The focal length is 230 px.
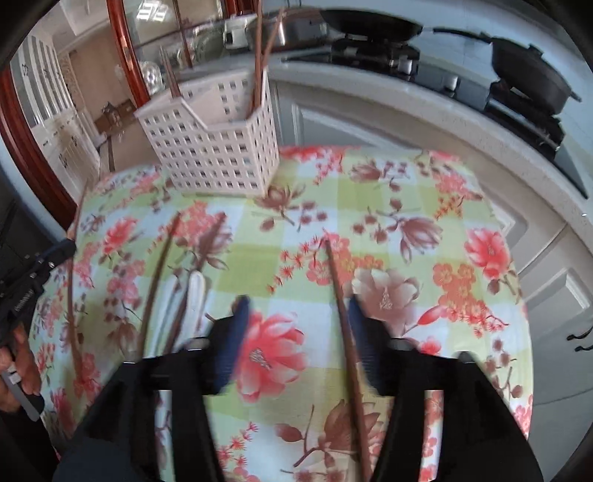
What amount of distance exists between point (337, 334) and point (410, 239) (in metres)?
0.130

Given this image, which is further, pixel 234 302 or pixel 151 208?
pixel 151 208

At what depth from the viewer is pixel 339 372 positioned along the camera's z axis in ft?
0.535

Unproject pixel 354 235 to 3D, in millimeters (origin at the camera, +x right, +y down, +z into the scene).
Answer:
(60, -10, 239)

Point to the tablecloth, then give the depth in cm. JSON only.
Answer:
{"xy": [408, 193], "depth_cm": 26.9}

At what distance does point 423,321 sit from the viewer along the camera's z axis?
0.178 metres

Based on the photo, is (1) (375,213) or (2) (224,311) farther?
(1) (375,213)

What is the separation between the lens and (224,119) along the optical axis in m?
0.261

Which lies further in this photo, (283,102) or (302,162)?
(283,102)

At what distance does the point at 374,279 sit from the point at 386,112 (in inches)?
12.76

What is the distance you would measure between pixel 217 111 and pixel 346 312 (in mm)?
280

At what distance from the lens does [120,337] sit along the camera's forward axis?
0.187 m

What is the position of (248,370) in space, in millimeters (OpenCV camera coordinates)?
(-42, 105, 170)

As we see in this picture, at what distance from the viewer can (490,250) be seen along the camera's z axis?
8.20 inches

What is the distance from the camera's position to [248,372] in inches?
6.64

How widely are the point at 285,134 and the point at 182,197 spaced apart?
45.1 centimetres

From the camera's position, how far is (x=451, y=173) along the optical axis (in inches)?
11.40

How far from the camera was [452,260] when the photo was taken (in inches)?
8.21
